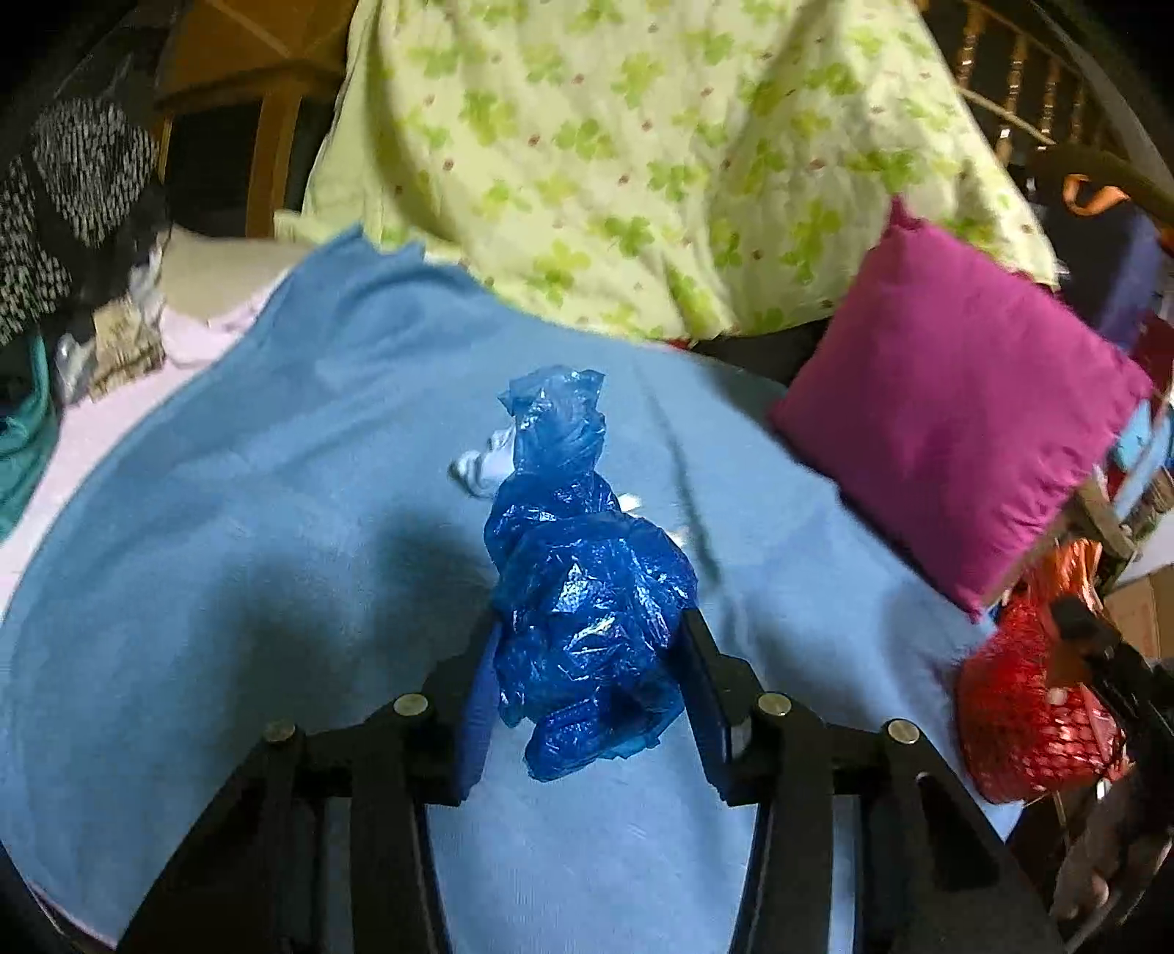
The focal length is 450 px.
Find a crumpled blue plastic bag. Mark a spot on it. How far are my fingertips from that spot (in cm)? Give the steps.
Where the fingertips would meet: at (585, 621), depth ≈ 13.1 cm
Crumpled blue plastic bag: at (579, 587), depth ≈ 10.4 cm
Ahead = object depth - fingertip depth = 10.4 - 13.1 = -2.7 cm
Right of the fingertips ≈ -0.1 cm
Down from the fingertips ≈ -1.5 cm
Distance = √(ahead² + right² + down²) = √((-2.7)² + (-0.1)² + (-1.5)²) = 3.1 cm
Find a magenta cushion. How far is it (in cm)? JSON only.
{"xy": [954, 410], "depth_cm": 32.7}
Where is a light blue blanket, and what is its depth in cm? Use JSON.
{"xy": [257, 529], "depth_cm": 23.1}
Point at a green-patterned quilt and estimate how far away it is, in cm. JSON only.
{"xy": [624, 161], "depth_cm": 70.6}
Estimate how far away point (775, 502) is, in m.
0.397
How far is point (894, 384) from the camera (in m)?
0.378
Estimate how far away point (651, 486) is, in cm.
36.5
